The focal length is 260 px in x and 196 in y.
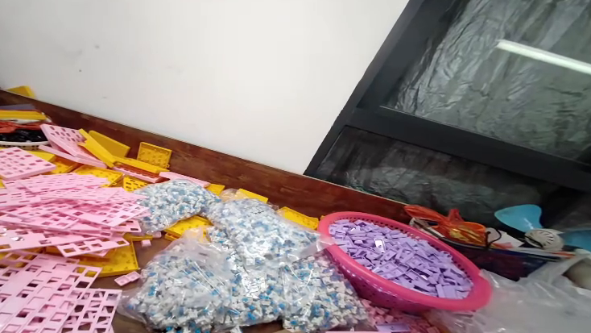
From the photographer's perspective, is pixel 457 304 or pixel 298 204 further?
pixel 298 204

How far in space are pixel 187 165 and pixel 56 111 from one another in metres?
0.466

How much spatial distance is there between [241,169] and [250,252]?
15.84 inches

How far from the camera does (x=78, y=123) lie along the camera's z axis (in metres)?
0.729

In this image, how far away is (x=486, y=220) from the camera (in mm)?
1025

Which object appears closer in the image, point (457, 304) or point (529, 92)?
point (457, 304)

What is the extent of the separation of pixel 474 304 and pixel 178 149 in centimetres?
84.3

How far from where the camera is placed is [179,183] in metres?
0.623

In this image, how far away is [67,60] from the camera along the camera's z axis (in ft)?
2.179

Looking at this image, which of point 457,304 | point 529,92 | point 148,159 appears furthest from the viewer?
point 529,92

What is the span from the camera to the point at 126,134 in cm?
73.4

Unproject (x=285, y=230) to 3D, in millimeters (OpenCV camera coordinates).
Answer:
(-20, 174, 512)

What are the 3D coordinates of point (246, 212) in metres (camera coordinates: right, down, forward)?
(-0.109, 0.137, 0.550)

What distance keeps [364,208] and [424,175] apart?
262 mm

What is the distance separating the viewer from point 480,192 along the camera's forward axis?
102.5 cm

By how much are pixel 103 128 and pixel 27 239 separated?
0.587 metres

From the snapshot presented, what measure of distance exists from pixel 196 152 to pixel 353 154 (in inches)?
23.00

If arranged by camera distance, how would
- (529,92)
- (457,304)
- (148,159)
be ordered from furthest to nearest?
(529,92), (148,159), (457,304)

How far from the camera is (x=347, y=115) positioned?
77.1 centimetres

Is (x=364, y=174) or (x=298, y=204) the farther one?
(x=364, y=174)

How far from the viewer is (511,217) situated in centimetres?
90.5

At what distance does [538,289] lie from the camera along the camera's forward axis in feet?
1.518

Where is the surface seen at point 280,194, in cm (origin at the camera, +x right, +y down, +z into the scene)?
(-5.0, 11.7, 81.2)
